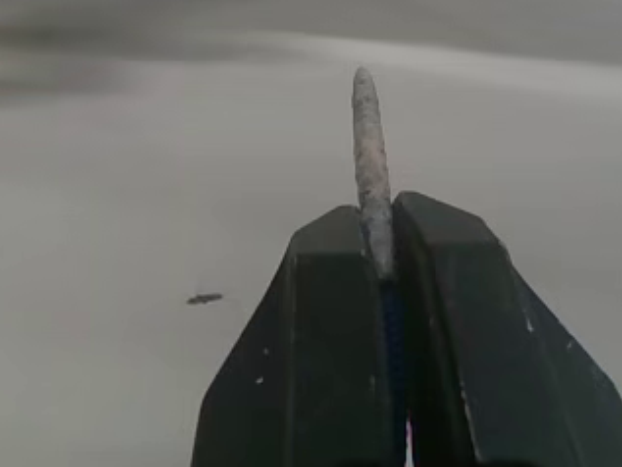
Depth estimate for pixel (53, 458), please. approximately 14.2 centimeters
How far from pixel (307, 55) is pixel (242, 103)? approximately 3.4 centimeters
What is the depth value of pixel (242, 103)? approximately 23.0 centimeters
